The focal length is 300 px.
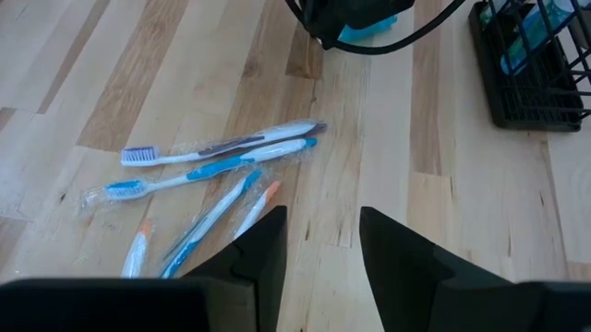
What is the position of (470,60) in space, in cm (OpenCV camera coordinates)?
(19.1, -11.6, 32.3)

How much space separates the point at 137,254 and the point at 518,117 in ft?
1.164

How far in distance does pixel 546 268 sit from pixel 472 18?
0.876 feet

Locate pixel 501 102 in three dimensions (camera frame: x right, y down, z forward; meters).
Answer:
(0.199, -0.062, 0.286)

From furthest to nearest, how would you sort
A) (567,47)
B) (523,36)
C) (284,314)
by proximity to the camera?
(567,47)
(523,36)
(284,314)

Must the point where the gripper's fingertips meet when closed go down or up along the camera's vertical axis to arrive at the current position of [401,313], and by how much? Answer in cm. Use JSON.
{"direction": "down", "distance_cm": 1.7}

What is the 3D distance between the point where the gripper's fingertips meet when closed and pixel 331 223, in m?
0.149

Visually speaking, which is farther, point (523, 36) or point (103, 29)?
point (103, 29)

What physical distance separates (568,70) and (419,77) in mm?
120

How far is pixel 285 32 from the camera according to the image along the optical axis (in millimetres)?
335

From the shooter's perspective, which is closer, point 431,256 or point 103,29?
point 431,256

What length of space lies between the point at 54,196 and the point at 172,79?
0.151 metres

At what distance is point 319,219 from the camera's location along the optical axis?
255 mm

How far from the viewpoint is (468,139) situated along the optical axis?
28.7 cm

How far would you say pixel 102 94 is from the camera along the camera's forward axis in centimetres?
30.0

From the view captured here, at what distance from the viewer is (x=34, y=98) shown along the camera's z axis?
29.7 cm

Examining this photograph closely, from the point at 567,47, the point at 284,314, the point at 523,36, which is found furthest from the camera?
the point at 567,47

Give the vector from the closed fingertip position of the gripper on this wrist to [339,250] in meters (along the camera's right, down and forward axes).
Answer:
(0.026, 0.050, 0.136)

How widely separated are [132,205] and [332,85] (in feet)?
0.723

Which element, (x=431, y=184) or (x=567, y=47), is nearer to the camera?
(x=431, y=184)

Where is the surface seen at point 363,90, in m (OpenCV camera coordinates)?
(0.070, -0.078, 0.307)

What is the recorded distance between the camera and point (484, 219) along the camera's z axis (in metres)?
0.257

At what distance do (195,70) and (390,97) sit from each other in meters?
0.204

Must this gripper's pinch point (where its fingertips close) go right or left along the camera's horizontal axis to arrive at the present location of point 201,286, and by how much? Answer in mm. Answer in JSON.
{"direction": "left", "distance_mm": 22}

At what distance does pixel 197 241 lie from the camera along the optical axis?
9.45 inches

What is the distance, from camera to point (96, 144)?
0.279 m

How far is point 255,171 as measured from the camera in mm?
266
